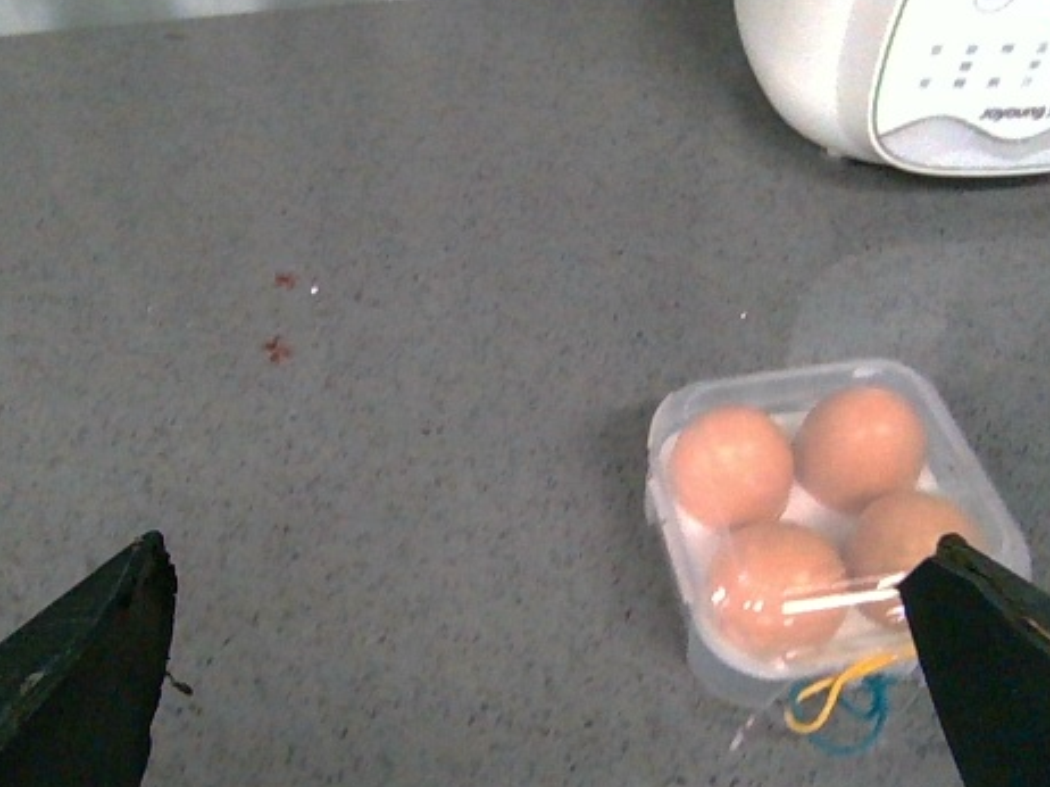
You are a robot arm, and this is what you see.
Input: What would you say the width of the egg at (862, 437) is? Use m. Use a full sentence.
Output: Edge to edge, the egg at (862, 437) spans 0.044 metres.
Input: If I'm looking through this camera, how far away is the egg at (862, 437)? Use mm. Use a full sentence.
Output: The camera sees the egg at (862, 437) at a depth of 303 millimetres.
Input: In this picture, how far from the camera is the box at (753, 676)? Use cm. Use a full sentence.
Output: The range from the camera to the box at (753, 676) is 27.8 centimetres.
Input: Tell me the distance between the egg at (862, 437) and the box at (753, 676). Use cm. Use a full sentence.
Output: Measured point to point, the egg at (862, 437) and the box at (753, 676) are 8.8 centimetres apart.
